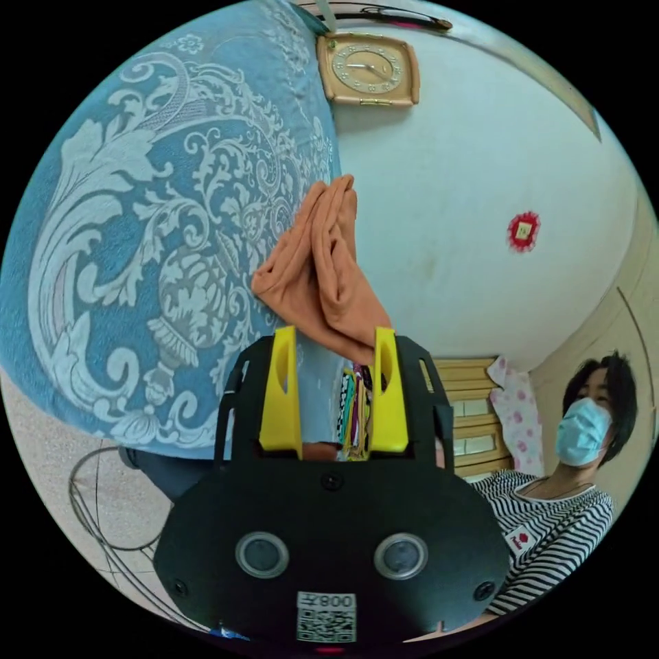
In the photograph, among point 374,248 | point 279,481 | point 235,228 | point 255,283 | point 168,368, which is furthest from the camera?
point 374,248

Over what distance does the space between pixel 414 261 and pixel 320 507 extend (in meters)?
1.29

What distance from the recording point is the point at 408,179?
2.321 feet

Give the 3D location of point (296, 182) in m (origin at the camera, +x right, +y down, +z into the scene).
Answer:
(-0.066, -0.282, 0.285)

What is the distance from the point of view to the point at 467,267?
105.4 cm

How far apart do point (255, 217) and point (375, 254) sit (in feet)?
3.42

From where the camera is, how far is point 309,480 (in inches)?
1.85

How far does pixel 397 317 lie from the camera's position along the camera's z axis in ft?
5.08

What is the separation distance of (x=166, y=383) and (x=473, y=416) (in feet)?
7.42

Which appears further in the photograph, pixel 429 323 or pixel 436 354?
pixel 436 354

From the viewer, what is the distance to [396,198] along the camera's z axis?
80.1 centimetres

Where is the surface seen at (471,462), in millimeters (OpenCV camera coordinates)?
(1341, 1204, 1316)

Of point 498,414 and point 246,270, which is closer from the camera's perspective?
point 246,270

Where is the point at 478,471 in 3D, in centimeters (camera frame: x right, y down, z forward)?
(140.0, 129.0, 124.7)

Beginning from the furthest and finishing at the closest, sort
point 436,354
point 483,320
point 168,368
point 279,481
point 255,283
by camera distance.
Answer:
point 436,354
point 483,320
point 255,283
point 168,368
point 279,481

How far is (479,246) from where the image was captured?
2.994 feet

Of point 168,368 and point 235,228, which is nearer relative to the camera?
point 168,368

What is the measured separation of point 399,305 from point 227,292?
56.63 inches

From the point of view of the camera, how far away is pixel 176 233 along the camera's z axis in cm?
9.0

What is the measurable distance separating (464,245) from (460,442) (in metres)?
1.72

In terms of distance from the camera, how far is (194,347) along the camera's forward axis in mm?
114

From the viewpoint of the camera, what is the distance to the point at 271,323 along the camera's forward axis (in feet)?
0.79

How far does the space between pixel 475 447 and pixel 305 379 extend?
6.637 feet
